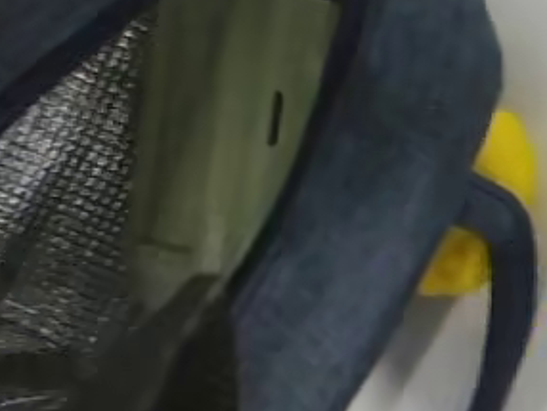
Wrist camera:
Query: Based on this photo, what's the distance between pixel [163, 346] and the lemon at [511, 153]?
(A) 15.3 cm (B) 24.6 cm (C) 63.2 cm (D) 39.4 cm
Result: B
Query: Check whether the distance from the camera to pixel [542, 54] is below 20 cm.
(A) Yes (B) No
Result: B
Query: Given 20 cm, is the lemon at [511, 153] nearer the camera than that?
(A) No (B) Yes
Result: A
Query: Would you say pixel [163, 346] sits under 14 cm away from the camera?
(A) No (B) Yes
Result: B
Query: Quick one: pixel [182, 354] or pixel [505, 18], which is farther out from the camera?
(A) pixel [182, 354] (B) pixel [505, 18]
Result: B
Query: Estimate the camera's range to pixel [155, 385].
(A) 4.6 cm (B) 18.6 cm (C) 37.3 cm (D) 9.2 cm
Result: D
